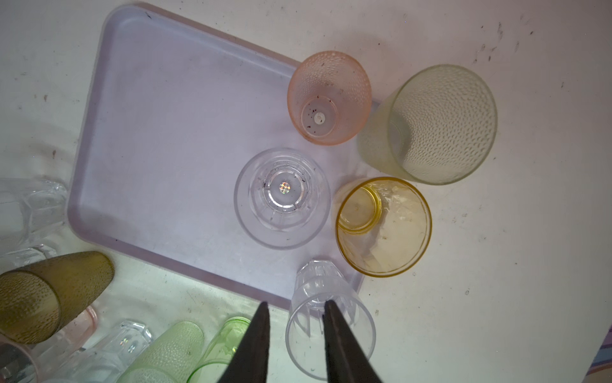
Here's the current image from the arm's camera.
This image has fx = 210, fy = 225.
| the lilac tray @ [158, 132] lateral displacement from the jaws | 16.3 cm left. |
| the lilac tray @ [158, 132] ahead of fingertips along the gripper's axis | 20.7 cm. |
